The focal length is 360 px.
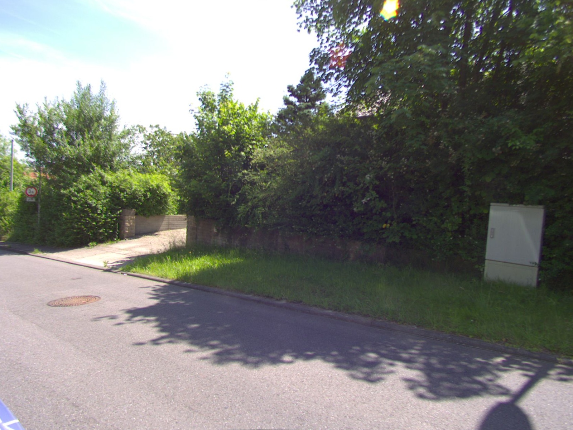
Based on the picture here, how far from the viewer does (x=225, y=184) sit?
10.4 meters

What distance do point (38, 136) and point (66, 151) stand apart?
4.37ft

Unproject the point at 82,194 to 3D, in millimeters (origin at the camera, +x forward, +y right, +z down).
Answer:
(15299, -9045, -893)

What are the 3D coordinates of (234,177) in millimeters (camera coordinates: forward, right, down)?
(10563, -1558, -1091)

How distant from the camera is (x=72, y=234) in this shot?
49.4ft

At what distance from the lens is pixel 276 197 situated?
31.1 feet

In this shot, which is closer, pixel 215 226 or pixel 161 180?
pixel 215 226

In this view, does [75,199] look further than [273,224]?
Yes

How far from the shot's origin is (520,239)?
6200mm

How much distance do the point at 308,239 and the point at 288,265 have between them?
152 centimetres

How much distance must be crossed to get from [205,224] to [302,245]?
4198 mm

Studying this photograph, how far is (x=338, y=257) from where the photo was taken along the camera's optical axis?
8.67 metres

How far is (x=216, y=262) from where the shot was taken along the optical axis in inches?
349

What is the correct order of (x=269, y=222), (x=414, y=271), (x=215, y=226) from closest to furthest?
(x=414, y=271) < (x=269, y=222) < (x=215, y=226)

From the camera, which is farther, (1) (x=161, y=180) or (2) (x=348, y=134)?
(1) (x=161, y=180)

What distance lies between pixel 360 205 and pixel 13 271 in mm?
9681

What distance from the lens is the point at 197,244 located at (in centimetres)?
1097

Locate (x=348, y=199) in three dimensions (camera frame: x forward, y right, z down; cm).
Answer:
(824, 142, -34)

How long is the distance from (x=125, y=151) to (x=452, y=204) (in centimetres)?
1671

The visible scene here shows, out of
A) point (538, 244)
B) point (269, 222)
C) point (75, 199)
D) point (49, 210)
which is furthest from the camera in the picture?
point (49, 210)

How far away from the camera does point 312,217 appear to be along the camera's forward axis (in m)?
9.43

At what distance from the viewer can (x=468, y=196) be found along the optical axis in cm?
705

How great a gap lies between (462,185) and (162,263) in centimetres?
723
